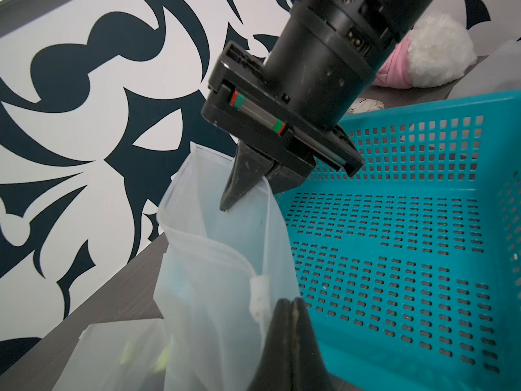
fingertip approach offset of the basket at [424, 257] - 124 mm
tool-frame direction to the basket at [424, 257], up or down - down
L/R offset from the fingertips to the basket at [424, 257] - right: 155 mm
